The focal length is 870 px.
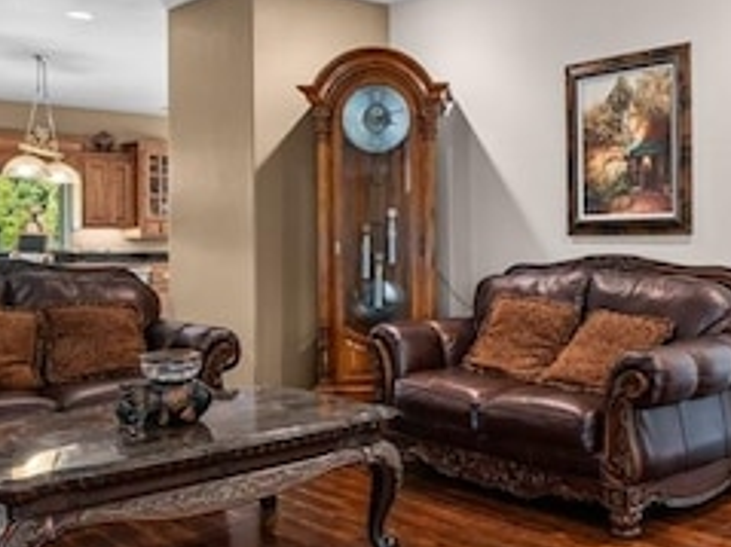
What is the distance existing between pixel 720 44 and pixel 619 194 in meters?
0.87

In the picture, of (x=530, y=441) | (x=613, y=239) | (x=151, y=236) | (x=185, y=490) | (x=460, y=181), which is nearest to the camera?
(x=185, y=490)

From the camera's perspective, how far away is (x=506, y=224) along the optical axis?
4.90 meters

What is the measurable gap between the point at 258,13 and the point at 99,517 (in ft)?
11.0

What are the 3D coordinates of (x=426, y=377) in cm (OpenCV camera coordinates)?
(30, 47, 399)

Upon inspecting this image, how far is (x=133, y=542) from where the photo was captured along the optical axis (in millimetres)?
3421

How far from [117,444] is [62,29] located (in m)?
4.56

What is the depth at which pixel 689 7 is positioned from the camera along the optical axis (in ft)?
13.0

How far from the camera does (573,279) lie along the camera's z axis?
13.8ft

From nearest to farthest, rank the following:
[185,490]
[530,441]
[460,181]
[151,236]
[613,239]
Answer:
[185,490] → [530,441] → [613,239] → [460,181] → [151,236]

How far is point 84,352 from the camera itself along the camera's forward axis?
13.6 ft

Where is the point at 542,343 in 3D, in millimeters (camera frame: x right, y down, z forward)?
(843, 325, 4001)

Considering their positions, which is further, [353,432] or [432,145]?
[432,145]

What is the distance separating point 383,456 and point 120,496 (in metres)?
0.90

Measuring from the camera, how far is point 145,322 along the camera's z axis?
14.8 ft

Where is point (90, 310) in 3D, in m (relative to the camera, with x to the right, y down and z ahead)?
(-1.28, 0.17, 4.29)

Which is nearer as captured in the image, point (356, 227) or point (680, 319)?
point (680, 319)

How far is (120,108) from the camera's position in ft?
33.0

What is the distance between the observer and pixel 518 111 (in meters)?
4.81

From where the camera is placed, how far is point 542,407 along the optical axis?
133 inches

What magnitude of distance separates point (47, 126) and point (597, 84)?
7028mm

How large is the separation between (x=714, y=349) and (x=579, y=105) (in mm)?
1676

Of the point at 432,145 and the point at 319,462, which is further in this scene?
the point at 432,145
